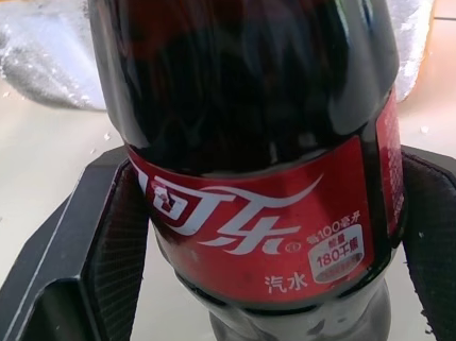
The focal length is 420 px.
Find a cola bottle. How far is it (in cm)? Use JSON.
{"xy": [262, 155], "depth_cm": 6.0}
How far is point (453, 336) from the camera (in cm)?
6.8
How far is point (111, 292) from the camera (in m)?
0.066
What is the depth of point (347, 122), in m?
0.061
